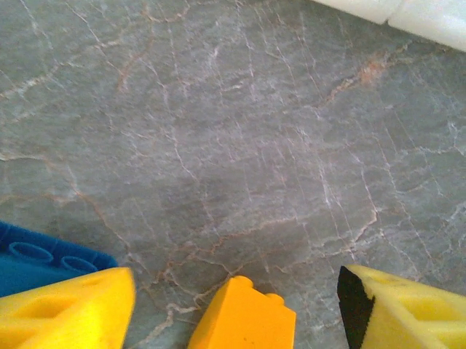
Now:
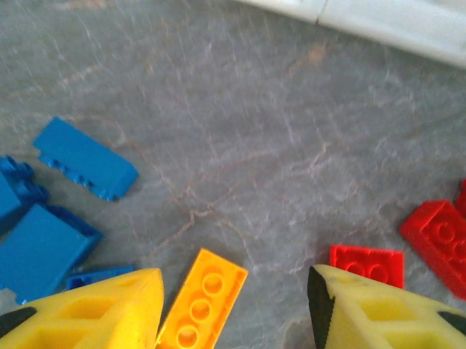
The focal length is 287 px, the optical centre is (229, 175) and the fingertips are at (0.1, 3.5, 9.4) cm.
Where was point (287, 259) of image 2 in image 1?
out of view
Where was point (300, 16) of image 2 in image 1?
[359, 11]
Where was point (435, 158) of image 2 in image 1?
out of view
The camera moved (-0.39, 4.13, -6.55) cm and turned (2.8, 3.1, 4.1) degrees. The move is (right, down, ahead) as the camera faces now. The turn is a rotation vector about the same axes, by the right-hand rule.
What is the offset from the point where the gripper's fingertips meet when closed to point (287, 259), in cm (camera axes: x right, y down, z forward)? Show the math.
In image 1: out of view, so can't triangulate
Depth ≈ 19.0 cm
Right of the camera = (x - centre x) * depth / focal length = (287 - 229) * 19.0 / 287 = 3.8 cm
Down from the camera = (y - centre y) * depth / focal length = (259 - 175) * 19.0 / 287 = 5.6 cm
From the fingertips = (right, down, depth) - fingertips = (3.8, 5.6, 19.0) - (0.1, 3.5, 9.4) = (3.7, 2.1, 9.6) cm
If I closed now, would that point be between the fingertips? no
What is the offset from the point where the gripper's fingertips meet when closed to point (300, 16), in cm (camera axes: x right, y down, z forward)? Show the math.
In image 1: (359, 11)
Lens distortion: small
Corrected for the turn = (359, 11) rotated by (-2.8, -3.1, -4.1) degrees = (327, 24)
Shift in x = 327 - 300 = 27 px
Pixels from centre = 327 - 229 = 98 px
Depth = (focal length * move right - pixels from centre * move ahead) / shift = (287 * (-0.39) - 98 * (-6.55)) / 27 = (-111.93 - (-641.9)) / 27 = 529.97 / 27 = 19.6 cm
Right of the camera ≈ 4.9 cm
Down from the camera ≈ -11.0 cm
From the fingertips = (right, down, depth) - fingertips = (4.9, -11.0, 19.6) - (0.1, 3.5, 9.4) = (4.8, -14.5, 10.2) cm
If I closed now, would that point be between the fingertips? no
